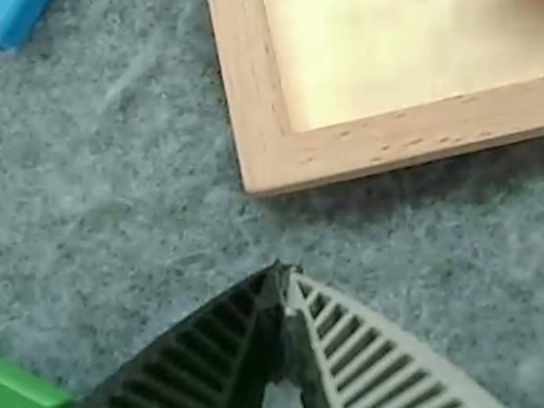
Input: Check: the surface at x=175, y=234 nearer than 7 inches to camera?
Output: yes
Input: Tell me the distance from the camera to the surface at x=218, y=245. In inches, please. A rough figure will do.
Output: Roughly 6 inches from the viewpoint.
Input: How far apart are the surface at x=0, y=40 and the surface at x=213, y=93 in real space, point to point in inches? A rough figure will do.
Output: Looks like 2 inches.
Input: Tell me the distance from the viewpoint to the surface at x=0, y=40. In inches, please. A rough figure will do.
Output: Maybe 6 inches.
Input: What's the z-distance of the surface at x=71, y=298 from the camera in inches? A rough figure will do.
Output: It's about 6 inches away.
